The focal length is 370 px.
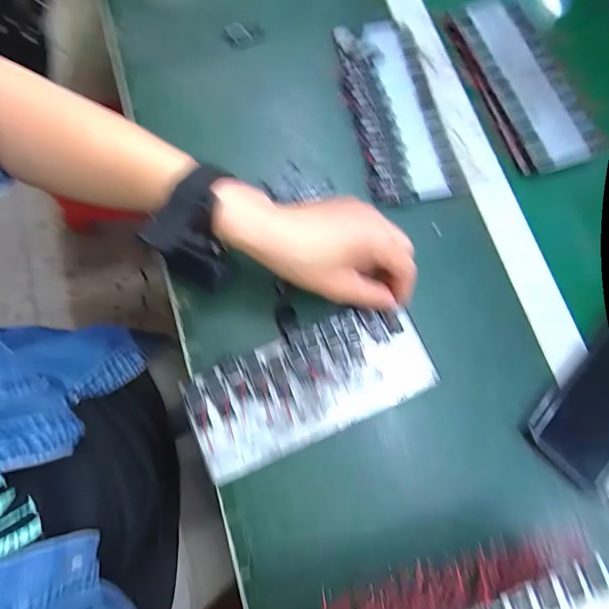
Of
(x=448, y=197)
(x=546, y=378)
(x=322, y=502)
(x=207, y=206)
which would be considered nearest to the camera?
(x=207, y=206)

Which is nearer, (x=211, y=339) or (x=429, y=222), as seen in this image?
(x=211, y=339)

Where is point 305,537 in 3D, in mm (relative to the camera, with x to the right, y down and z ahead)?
(0, 178, 283)

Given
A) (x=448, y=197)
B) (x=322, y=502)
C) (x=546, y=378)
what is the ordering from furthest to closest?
(x=448, y=197) → (x=546, y=378) → (x=322, y=502)

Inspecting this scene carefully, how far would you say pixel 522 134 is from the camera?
0.382 metres

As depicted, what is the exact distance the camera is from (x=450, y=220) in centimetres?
36.0

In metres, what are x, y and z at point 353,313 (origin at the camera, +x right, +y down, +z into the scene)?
(0.041, 0.008, 0.322)

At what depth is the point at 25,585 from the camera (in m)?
0.189

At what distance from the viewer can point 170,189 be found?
257mm

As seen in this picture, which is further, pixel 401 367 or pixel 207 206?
pixel 401 367

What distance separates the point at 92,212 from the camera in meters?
0.966

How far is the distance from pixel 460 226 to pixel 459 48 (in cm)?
20.6

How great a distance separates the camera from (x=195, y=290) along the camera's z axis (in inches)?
12.68

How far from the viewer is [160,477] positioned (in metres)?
0.384

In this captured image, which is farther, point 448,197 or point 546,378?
point 448,197

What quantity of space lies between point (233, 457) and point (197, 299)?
0.438ft

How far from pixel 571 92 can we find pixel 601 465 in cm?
36.5

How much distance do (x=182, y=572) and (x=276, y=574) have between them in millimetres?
152

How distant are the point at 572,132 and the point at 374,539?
42.5cm

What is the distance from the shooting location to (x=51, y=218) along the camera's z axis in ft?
3.512

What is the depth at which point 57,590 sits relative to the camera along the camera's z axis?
0.679 ft

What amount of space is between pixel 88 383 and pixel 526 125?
502 millimetres

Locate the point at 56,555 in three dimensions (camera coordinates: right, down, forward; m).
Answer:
(-0.144, 0.146, 0.212)
